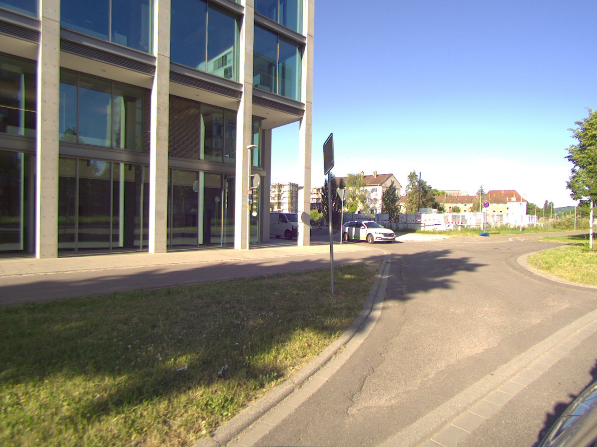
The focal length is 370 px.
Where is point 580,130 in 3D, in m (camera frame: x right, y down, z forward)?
(17.79, -5.68, 23.86)

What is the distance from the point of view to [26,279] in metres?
8.28

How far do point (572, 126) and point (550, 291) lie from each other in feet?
69.5

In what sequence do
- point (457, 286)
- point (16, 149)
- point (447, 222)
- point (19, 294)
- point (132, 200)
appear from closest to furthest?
point (19, 294) < point (457, 286) < point (16, 149) < point (132, 200) < point (447, 222)

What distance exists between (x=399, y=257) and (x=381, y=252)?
6.74 ft

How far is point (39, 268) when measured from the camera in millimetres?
9658

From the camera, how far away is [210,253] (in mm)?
14812

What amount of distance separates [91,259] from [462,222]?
3109cm

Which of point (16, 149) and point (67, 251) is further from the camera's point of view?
point (67, 251)

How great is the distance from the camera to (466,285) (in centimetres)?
869

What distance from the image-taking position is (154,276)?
940cm

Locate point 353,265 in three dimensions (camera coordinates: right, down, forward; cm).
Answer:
(186, 134, 1255)

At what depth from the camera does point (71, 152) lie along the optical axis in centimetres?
1374

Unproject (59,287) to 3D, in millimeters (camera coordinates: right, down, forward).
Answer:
(-5067, 1314, 7724)

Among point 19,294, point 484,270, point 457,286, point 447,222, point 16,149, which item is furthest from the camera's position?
point 447,222

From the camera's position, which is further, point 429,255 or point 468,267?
point 429,255

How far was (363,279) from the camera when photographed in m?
8.94

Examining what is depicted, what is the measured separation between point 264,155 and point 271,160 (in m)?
0.50

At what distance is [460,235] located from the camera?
2997 centimetres

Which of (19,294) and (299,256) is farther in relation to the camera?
(299,256)

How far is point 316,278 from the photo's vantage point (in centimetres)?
894

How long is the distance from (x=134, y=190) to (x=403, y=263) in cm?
1234

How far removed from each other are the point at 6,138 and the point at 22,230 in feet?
10.2
